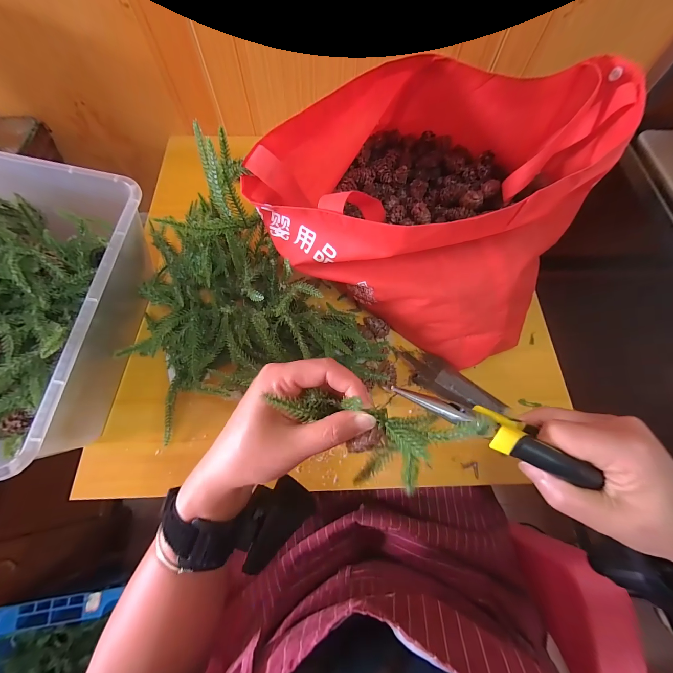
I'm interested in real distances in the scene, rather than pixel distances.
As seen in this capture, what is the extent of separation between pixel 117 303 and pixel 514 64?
2.192 feet

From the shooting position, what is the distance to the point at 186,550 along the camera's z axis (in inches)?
7.69

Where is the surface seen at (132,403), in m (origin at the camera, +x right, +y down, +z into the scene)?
(-0.255, 0.084, 0.372)

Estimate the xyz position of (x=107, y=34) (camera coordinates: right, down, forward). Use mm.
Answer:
(-337, -445, 439)

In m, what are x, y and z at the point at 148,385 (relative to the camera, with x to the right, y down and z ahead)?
(-0.244, 0.063, 0.386)

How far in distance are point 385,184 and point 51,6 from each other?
54.9 centimetres

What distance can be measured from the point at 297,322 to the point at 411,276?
0.454 ft

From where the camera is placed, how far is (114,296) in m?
0.31

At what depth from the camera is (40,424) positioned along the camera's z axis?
8.93 inches

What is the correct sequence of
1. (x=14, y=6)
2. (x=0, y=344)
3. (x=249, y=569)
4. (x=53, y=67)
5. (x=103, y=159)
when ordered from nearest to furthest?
(x=249, y=569) → (x=0, y=344) → (x=14, y=6) → (x=53, y=67) → (x=103, y=159)

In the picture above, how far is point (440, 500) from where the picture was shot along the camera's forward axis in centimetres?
38.9

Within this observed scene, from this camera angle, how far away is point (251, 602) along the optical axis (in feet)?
1.09

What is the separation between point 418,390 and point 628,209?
1.621ft

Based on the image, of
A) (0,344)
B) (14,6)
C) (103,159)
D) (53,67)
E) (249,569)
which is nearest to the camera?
(249,569)

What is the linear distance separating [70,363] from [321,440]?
227 mm

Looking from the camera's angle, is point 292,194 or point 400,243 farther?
point 292,194

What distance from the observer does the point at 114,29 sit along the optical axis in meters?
0.43

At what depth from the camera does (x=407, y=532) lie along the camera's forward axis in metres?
0.35

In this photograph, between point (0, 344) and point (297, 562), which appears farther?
point (297, 562)

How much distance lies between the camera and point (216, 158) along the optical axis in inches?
10.21

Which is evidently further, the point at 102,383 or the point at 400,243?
the point at 102,383

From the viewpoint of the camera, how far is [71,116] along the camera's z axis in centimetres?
53.1

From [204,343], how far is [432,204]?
36.6 centimetres
